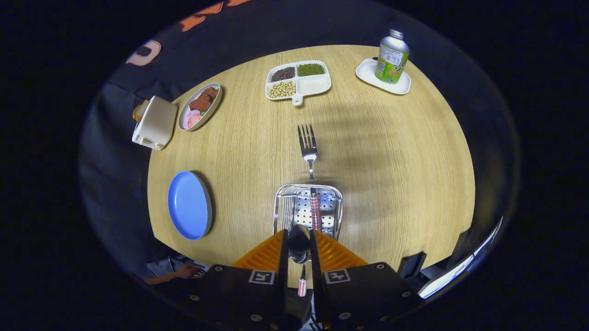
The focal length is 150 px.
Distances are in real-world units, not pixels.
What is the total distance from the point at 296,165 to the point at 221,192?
0.183 metres

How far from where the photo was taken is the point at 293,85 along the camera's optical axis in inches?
11.34

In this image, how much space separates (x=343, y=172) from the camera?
24.0 centimetres

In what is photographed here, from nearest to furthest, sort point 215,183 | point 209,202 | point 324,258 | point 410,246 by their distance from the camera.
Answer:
point 324,258, point 410,246, point 209,202, point 215,183

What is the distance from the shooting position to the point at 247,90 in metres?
0.339

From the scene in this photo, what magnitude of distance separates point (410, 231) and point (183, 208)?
53.5 centimetres

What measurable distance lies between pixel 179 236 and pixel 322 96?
0.621 m

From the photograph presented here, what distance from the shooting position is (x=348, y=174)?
0.237m

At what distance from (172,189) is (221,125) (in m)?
0.260

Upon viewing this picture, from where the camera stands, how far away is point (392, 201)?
208 millimetres

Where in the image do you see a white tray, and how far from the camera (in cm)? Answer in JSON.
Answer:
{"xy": [366, 71], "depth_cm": 25.3}

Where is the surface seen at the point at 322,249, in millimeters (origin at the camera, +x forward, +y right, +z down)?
(102, 19, 70)

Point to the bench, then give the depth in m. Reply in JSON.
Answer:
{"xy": [390, 183], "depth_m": 0.214}

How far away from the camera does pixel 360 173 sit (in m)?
0.232

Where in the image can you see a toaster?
(153, 123)

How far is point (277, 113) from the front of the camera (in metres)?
0.296

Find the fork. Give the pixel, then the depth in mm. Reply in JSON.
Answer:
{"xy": [309, 156], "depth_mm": 213}

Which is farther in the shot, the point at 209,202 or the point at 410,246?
the point at 209,202

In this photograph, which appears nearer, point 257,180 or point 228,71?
point 257,180

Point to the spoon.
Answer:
(298, 243)

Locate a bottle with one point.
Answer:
[392, 57]

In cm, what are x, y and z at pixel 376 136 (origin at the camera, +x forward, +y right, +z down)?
(23.3, 13.8, -7.1)

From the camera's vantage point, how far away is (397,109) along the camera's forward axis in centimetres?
22.8
